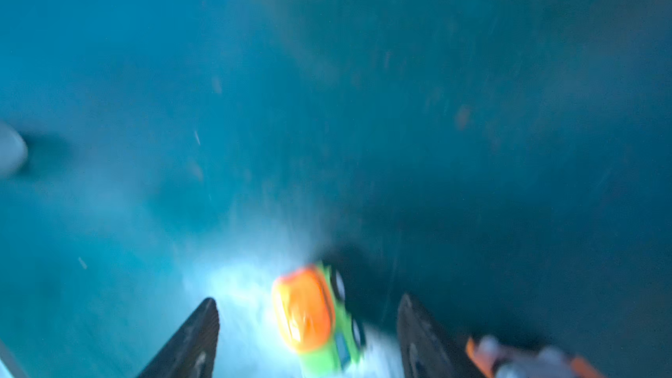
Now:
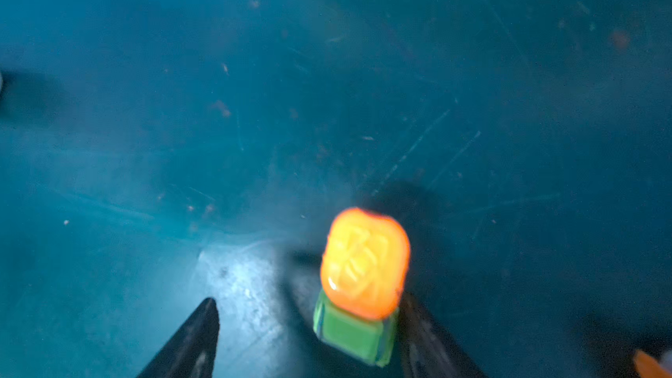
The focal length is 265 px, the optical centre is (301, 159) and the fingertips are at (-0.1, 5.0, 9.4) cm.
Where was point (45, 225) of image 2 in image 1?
[67, 266]
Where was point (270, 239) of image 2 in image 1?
[236, 271]
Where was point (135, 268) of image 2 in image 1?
[137, 298]
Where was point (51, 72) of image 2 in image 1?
[61, 133]
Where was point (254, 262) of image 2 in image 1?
[225, 289]
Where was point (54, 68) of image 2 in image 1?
[66, 133]
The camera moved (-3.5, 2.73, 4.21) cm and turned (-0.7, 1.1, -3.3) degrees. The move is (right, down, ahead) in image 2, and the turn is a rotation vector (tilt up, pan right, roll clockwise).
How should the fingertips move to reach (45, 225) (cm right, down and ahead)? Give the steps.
In image 1: (67, 266)
Lens distortion: small, but non-square pixels can throw off triangulation
Depth by eye ~ 17.4 cm
Right of the camera ~ -16.9 cm
Down from the camera ~ 4.1 cm
Offset = (right, down, depth) - fingertips = (-16.9, 4.1, 17.4) - (-0.1, 5.0, 9.4) = (-16.8, -0.9, 8.0) cm
Would the fingertips close on that exact spot? no
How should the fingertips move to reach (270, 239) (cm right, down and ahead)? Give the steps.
In image 1: (236, 271)
Lens distortion: small
With the camera's turn undone = (236, 271) rotated by (0.7, -1.1, 3.3) degrees = (225, 264)
Parallax in x = 225 - 270 = -45 px
Pixels from centre = 225 - 301 = -76 px
Depth = (focal length * move right - pixels from centre * move ahead) / parallax = (265 * (-3.5) - (-76) * 4.21) / (-45) = (-927.5 - (-319.96)) / (-45) = -607.54 / (-45) = 13.5 cm
Right of the camera ~ -1.6 cm
Down from the camera ~ 3.8 cm
Offset = (right, down, depth) - fingertips = (-1.6, 3.8, 13.5) - (-0.1, 5.0, 9.4) = (-1.5, -1.2, 4.1) cm
Would the fingertips close on that exact spot? no
